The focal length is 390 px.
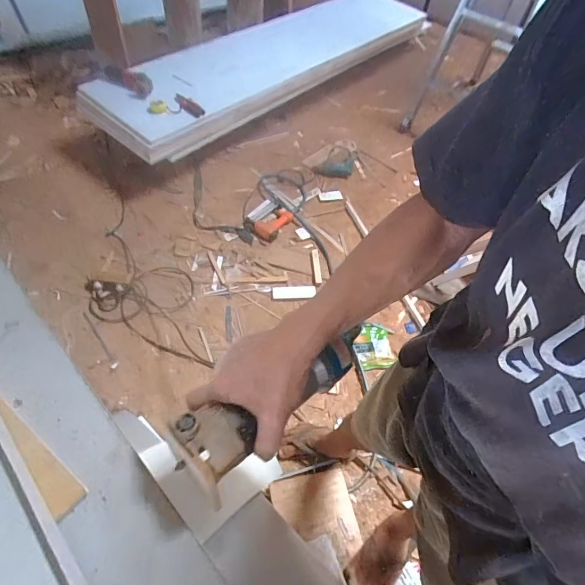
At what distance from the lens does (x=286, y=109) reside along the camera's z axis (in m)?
2.403

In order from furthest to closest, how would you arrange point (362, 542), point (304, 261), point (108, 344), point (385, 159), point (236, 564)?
1. point (385, 159)
2. point (304, 261)
3. point (108, 344)
4. point (362, 542)
5. point (236, 564)

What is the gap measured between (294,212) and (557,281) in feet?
5.713

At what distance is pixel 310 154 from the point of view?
226.8 cm

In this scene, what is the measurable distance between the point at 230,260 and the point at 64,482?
4.406ft

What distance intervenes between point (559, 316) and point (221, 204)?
6.164ft

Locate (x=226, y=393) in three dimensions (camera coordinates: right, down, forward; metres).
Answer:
(-0.066, 0.101, 0.389)

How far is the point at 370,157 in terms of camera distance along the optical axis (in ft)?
7.558

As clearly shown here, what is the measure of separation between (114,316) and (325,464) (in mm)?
941

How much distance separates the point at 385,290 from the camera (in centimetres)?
39.6

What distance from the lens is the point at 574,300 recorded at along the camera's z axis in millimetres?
211

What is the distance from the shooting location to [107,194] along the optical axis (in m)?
1.889

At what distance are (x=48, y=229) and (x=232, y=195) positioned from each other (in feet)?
2.769

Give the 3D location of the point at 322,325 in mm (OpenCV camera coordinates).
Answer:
(29, 33, 384)

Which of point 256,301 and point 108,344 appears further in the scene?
point 256,301

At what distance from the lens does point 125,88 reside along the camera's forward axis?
6.133 ft

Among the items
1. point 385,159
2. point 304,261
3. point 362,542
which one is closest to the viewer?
point 362,542

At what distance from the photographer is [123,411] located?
1.246 meters

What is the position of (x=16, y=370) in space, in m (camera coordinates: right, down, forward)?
(-0.316, 0.089, 0.447)

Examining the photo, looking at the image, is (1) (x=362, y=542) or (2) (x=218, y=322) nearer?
(1) (x=362, y=542)

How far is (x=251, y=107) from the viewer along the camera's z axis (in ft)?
7.072

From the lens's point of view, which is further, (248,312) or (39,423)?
(248,312)

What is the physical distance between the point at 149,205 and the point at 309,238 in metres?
0.792
